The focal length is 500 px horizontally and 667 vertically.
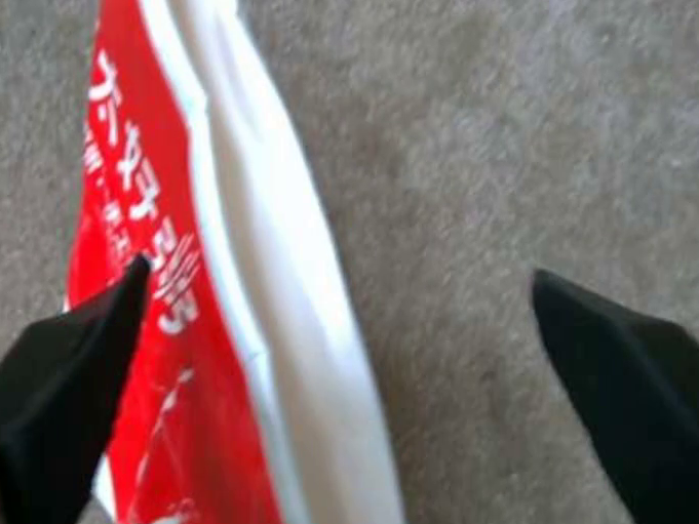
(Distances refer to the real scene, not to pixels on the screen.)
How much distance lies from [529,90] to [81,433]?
7.11 inches

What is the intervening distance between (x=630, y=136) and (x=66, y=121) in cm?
21.0

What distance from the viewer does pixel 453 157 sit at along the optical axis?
0.629 ft

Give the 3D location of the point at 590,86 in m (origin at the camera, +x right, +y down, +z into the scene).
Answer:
(0.094, -0.051, 0.208)

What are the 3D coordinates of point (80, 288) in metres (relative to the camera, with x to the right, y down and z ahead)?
(-0.079, 0.006, 0.140)

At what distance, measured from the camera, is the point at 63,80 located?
0.165 m

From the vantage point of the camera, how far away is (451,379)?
18.1cm

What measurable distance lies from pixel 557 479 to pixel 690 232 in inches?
3.64

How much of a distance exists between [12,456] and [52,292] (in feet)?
0.336

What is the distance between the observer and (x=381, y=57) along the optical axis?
19.1cm

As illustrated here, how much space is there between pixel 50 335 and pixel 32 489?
0.026 meters

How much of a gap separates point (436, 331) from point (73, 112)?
0.138 m

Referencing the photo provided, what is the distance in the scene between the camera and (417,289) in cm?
18.2

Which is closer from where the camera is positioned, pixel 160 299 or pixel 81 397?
pixel 81 397

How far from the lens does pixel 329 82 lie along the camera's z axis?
185mm

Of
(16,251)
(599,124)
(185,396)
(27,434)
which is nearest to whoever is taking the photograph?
(27,434)

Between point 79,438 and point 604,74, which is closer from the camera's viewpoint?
point 79,438

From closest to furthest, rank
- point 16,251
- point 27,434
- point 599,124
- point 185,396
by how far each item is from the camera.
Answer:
point 27,434 < point 185,396 < point 16,251 < point 599,124

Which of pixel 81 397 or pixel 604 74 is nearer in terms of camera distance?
pixel 81 397

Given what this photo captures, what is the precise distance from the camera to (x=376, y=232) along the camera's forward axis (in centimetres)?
18.2

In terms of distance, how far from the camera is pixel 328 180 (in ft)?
0.590

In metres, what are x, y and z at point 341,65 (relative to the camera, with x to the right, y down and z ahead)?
(-0.004, -0.054, 0.187)

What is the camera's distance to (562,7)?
211 mm
